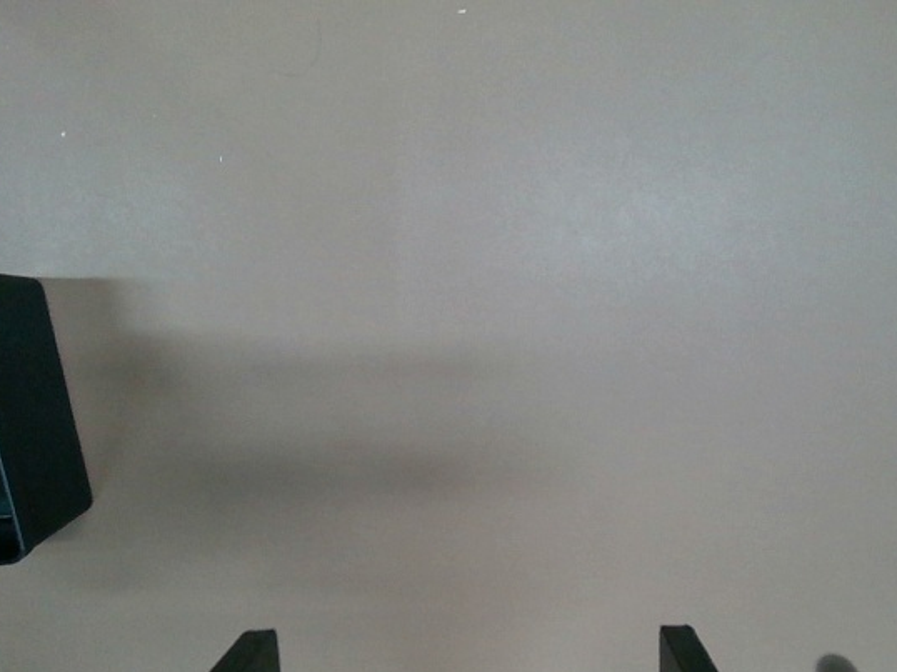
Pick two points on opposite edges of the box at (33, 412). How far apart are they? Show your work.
True size ~ 23.5 cm
Edges: (33, 279), (33, 549)
Size in pixels = 549 - 279 = 270 px
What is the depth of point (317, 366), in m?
0.594
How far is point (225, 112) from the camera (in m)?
0.552
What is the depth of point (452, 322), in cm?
58.4
